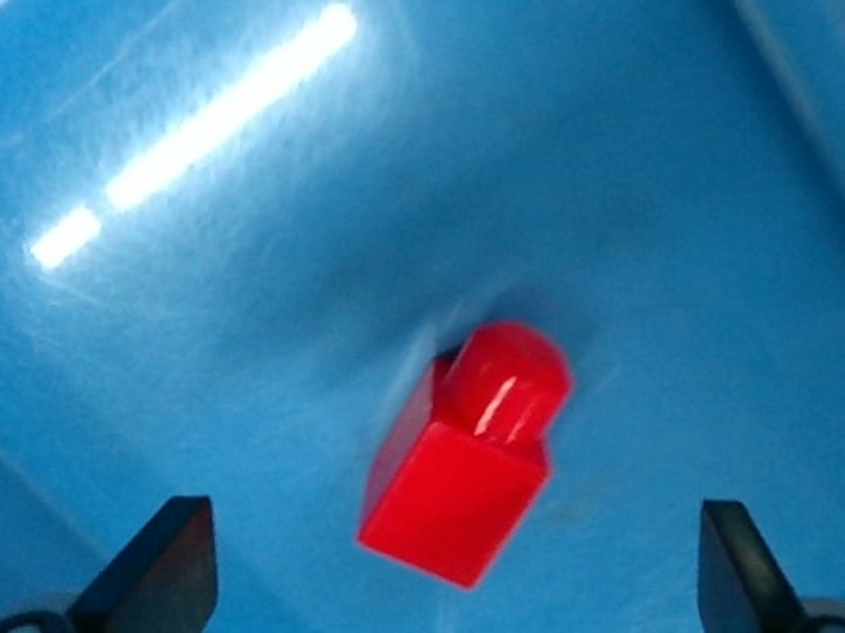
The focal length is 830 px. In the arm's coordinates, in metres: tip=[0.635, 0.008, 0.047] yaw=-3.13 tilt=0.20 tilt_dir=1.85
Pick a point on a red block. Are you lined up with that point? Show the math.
Red block: pixel (460, 453)
Going straight down, the gripper lands at: (456, 494)
Gap right in the picture ≈ 0.001 m
Gap up in the picture ≈ 0.010 m
Picture right, in the arm's axes = (cos(yaw), sin(yaw)) = (cos(-3.13), sin(-3.13)) = (-1.000, -0.012)
Picture up, in the arm's axes = (-sin(yaw), cos(yaw)) = (0.012, -1.000)
Move = gap right · picture right + gap up · picture up = 0.001 · (-1.000, -0.012) + 0.010 · (0.012, -1.000) = (-0.001, -0.010) m
New position = tip + move = (0.635, 0.008) + (-0.001, -0.010) = (0.634, -0.002) m
Distance to move = √((-0.001)² + (-0.010)²) = 0.010 m
Lined up (within 0.02 m)? 0.010 < 0.02, so yes
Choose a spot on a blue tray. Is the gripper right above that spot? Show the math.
Blue tray: pixel (245, 35)
Going straight down, the gripper lands at: (456, 494)
Gap right in the picture ≈ -0.043 m
Gap up in the picture ≈ 0.098 m
Picture right, in the arm's axes = (cos(yaw), sin(yaw)) = (cos(-3.13), sin(-3.13)) = (-1.000, -0.012)
Picture up, in the arm's axes = (-sin(yaw), cos(yaw)) = (0.012, -1.000)
Move = gap right · picture right + gap up · picture up = -0.043 · (-1.000, -0.012) + 0.098 · (0.012, -1.000) = (0.044, -0.097) m
New position = tip + move = (0.635, 0.008) + (0.044, -0.097) = (0.679, -0.089) m
Distance to move = √(0.044² + (-0.097)²) = 0.107 m
Lined up (within 0.02 m)? 0.107 ≥ 0.02, so no
